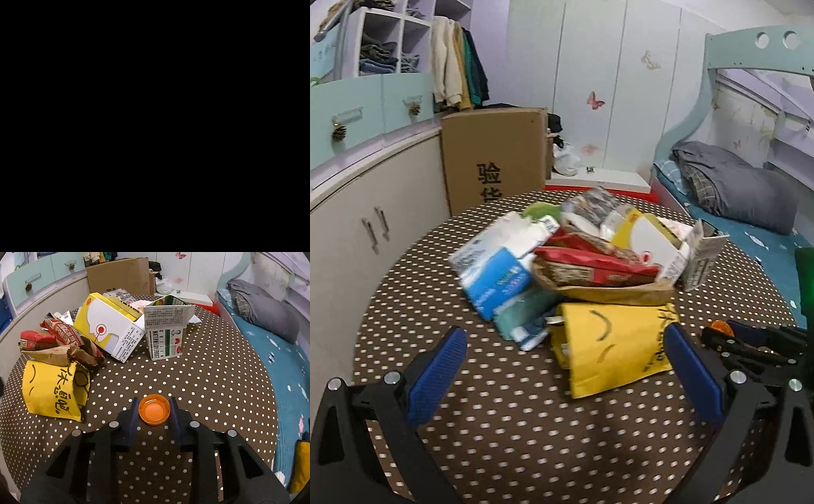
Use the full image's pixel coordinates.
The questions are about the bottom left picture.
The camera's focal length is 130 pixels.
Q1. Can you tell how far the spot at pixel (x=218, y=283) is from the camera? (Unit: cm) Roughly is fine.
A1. 107

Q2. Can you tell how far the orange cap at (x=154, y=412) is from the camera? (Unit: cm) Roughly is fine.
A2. 12

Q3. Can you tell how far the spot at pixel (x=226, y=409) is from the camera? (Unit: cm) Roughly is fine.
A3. 13

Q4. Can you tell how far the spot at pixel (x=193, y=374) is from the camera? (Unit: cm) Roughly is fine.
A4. 15

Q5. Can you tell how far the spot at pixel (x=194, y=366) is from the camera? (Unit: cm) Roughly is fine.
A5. 16

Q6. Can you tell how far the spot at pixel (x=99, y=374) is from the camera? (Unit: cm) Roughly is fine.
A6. 15

